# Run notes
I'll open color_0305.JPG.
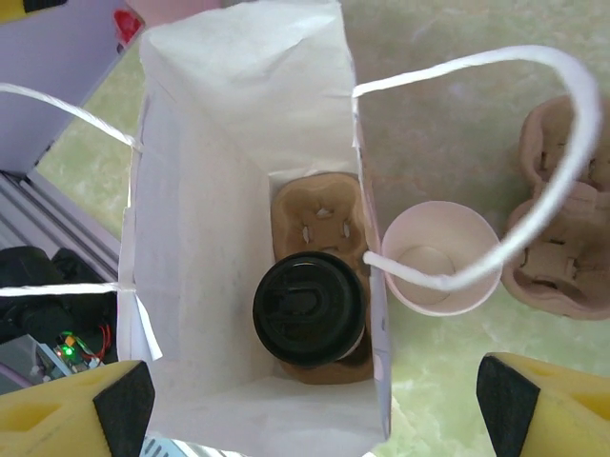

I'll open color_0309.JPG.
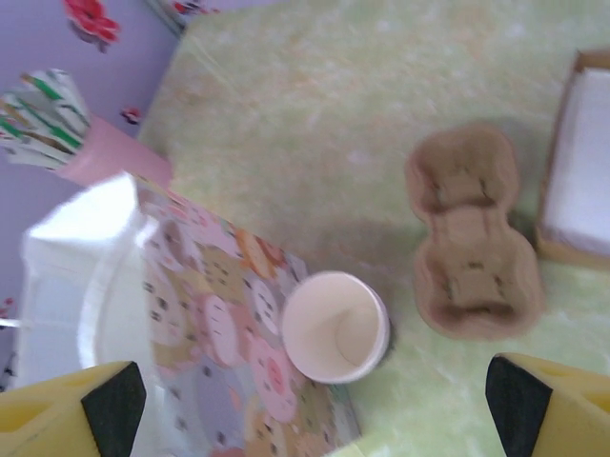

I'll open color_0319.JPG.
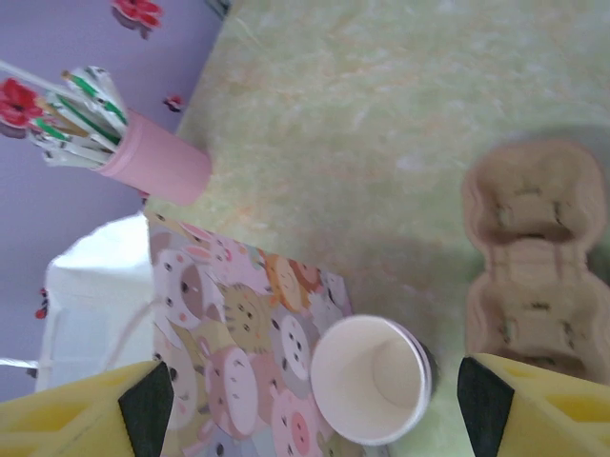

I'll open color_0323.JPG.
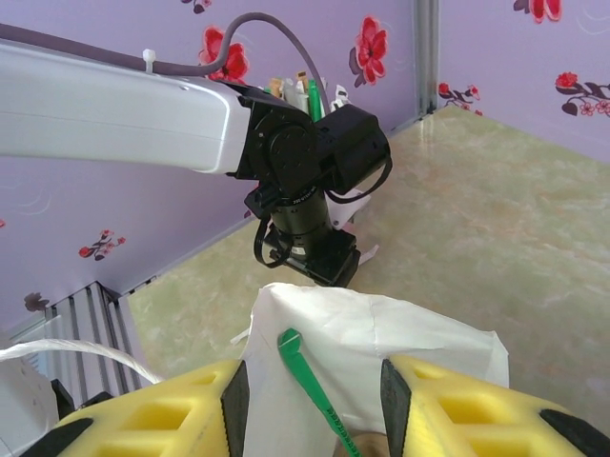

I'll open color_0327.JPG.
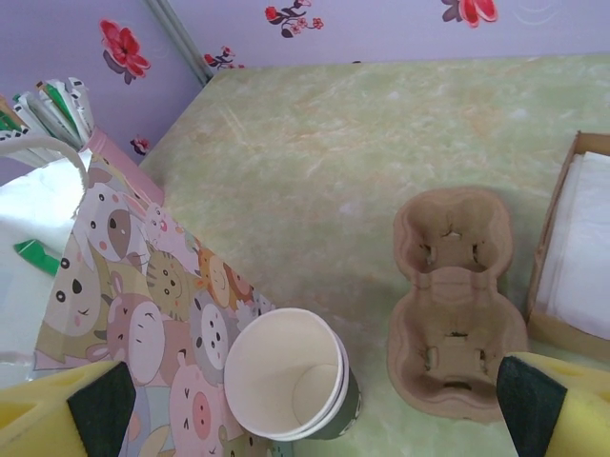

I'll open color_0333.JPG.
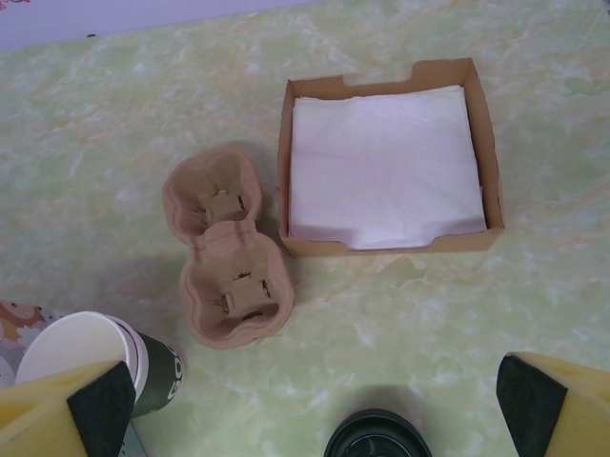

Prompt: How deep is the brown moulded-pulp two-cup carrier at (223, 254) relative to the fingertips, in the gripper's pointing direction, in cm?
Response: 25.5 centimeters in the pointing direction.

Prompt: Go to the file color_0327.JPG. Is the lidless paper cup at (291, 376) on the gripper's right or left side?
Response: From what I can see, left.

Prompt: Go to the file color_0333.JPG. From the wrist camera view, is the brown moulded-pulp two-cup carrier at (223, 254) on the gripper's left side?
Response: yep

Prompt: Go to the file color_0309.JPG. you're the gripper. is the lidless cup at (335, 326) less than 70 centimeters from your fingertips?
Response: yep

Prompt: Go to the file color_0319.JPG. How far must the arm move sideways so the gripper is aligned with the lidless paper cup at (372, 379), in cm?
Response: Probably 6.2 centimeters to the right.

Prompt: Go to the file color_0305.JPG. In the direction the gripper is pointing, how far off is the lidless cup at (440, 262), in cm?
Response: Roughly 26.0 centimeters.

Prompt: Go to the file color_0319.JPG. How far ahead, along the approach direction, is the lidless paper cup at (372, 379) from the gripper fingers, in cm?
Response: About 20.1 centimeters along the axis.

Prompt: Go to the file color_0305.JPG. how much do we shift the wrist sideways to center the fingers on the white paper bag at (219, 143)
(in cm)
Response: My estimate is 7.3 centimeters to the left.

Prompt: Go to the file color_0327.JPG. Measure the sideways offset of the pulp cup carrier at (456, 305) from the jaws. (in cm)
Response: Maybe 12.5 centimeters to the right.

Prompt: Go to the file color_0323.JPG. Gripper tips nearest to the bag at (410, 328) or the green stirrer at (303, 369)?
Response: The bag is nearest.

